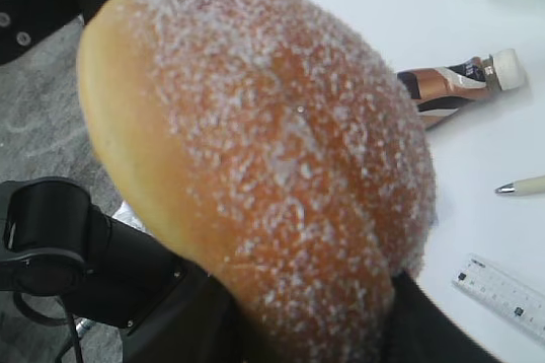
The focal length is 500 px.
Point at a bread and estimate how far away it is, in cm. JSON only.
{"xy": [260, 139], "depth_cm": 8.4}
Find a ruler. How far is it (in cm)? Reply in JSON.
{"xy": [544, 318], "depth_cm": 34.0}
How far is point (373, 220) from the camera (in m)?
0.091
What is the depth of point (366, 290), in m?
0.088
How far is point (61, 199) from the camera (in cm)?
44.0
